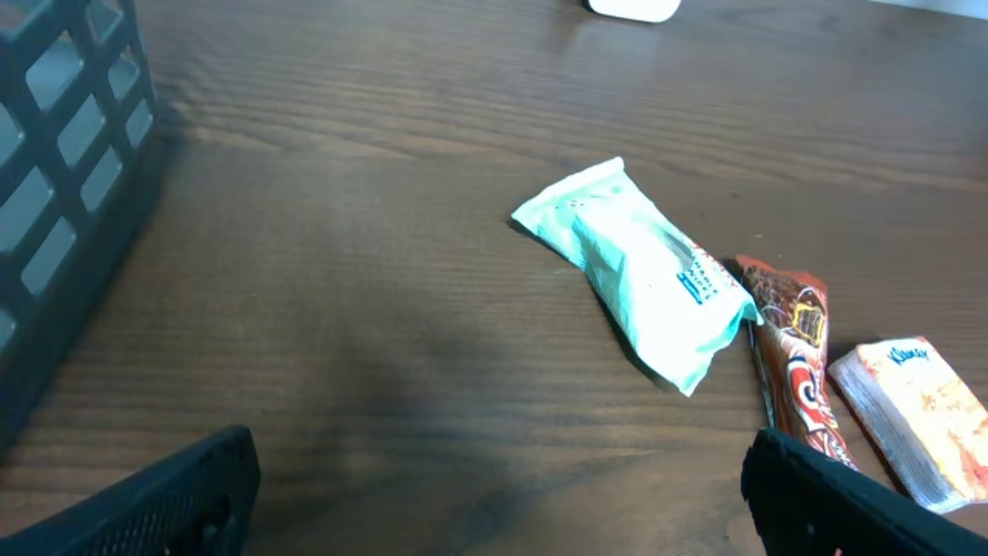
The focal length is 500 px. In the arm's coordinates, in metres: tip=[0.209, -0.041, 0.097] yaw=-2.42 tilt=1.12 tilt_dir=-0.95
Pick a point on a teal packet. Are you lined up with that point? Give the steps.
Teal packet: at (676, 300)
Going straight down, the gripper lands at: (434, 551)
Error right in the picture ≈ 0.099 m
Error up in the picture ≈ 0.101 m
Picture right, in the arm's axes = (cos(yaw), sin(yaw)) = (cos(-2.42), sin(-2.42)) = (-0.751, -0.661)
Picture up, in the arm's axes = (-sin(yaw), cos(yaw)) = (0.661, -0.751)
Move = error right × picture right + error up × picture up = 0.099 × (-0.751, -0.661) + 0.101 × (0.661, -0.751) = (-0.008, -0.141) m
Goal = tip + move = (0.209, -0.041) + (-0.008, -0.141) = (0.201, -0.182) m
Distance to move = √((-0.008)² + (-0.141)²) = 0.141 m
Lined up (within 0.02 m)? 0.141 ≥ 0.02, so no
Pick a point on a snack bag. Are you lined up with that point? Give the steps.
Snack bag: at (791, 292)
Going straight down, the gripper lands at: (434, 551)
Error right in the picture ≈ 0.170 m
Error up in the picture ≈ 0.119 m
Picture right, in the arm's axes = (cos(yaw), sin(yaw)) = (cos(-2.42), sin(-2.42)) = (-0.751, -0.661)
Picture up, in the arm's axes = (-sin(yaw), cos(yaw)) = (0.661, -0.751)
Move = error right × picture right + error up × picture up = 0.170 × (-0.751, -0.661) + 0.119 × (0.661, -0.751) = (-0.049, -0.202) m
Goal = tip + move = (0.209, -0.041) + (-0.049, -0.202) = (0.160, -0.243) m
Distance to move = √((-0.049)² + (-0.202)²) = 0.208 m
Lined up (within 0.02 m)? 0.208 ≥ 0.02, so no
